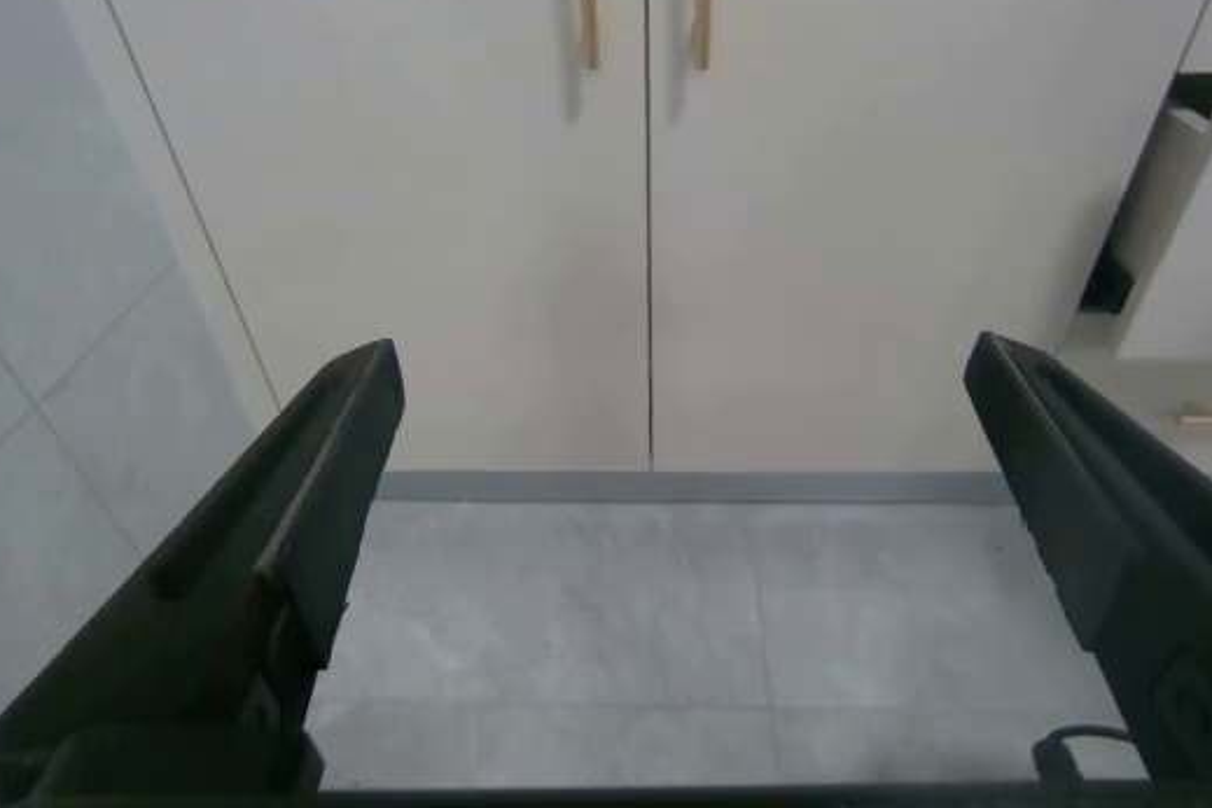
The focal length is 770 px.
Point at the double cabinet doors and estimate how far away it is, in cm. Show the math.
Position in the image: (449, 225)
Opposite edges: (206, 219), (1105, 219)
Apparent size = 1105 - 206 = 899 px
Real size ~ 82.0 cm
Depth = focal length * real size / apparent size = 770 * 82.0 / 899 = 70.2 cm
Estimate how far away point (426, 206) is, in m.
0.693
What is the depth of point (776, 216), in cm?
69.2
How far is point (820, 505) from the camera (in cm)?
101.5
